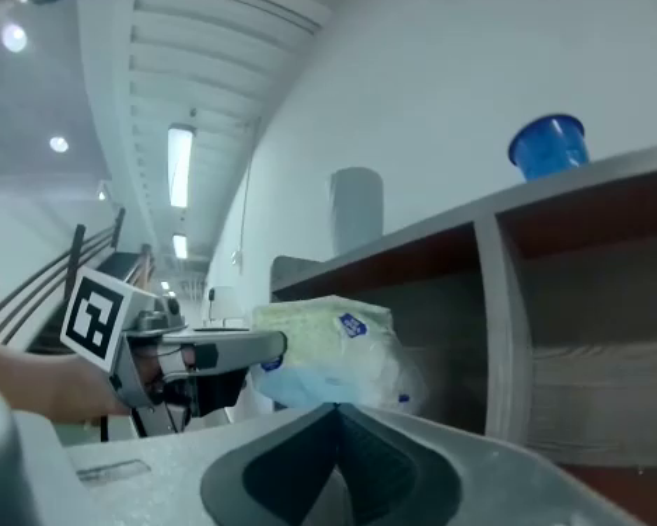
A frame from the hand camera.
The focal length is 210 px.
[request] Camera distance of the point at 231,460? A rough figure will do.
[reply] 41 millimeters
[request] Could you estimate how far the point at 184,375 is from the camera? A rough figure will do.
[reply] 138 millimeters
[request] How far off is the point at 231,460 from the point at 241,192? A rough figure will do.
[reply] 1882 millimeters
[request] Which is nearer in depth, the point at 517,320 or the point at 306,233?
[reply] The point at 517,320
